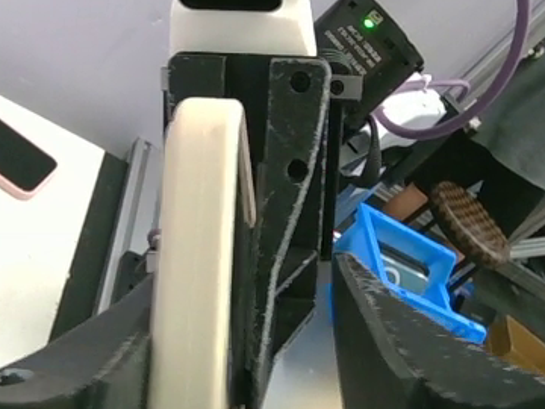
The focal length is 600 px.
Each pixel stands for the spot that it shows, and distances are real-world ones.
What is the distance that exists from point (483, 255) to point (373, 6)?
5.387 ft

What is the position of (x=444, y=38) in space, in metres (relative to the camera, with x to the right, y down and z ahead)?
(0.215, -0.207, 0.739)

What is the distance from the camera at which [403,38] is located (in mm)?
297

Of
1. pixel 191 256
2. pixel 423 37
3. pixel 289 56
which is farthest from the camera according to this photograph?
pixel 423 37

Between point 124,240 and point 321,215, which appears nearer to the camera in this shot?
point 321,215

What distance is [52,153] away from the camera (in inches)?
27.12

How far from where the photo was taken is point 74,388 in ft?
0.220

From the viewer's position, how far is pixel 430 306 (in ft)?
2.584

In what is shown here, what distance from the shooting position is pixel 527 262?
3.616 meters

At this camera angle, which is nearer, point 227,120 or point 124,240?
point 227,120

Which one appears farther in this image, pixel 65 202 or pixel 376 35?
pixel 65 202

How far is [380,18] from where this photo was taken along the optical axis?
29.6 centimetres

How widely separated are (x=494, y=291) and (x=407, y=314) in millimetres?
3490

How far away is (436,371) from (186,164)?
5.5 centimetres

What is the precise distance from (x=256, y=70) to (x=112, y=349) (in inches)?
6.20

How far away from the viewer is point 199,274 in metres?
0.099

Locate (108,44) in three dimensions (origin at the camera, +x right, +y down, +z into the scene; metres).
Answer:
(-0.201, -0.195, 0.721)

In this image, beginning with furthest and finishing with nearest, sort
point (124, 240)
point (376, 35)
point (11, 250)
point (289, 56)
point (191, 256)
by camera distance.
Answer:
point (124, 240)
point (11, 250)
point (376, 35)
point (289, 56)
point (191, 256)

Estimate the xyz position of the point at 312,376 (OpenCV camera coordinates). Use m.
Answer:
(0.049, 0.208, 0.724)

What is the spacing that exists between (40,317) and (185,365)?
498mm

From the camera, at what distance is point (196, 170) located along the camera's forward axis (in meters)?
0.105

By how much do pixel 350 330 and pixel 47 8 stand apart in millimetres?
694

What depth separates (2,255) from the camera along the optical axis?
0.560m
